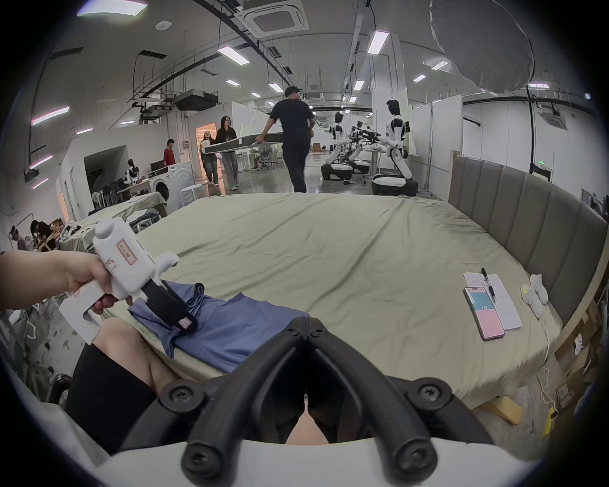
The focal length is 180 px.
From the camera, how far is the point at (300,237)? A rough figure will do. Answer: Approximately 0.64 metres.
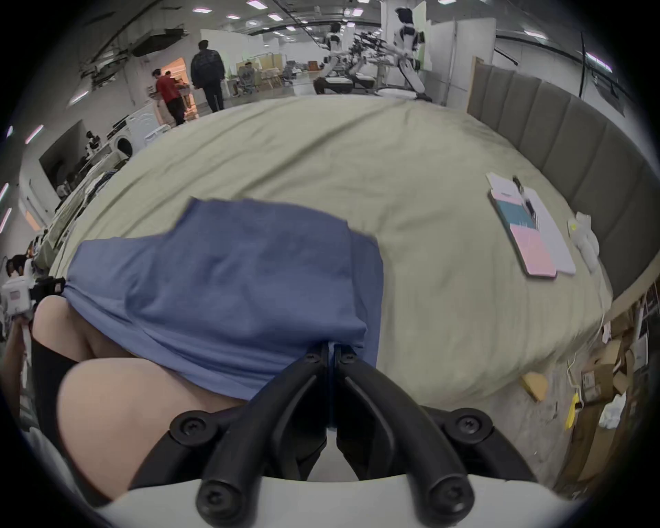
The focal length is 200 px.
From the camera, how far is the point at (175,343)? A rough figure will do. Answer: Approximately 0.10 metres.
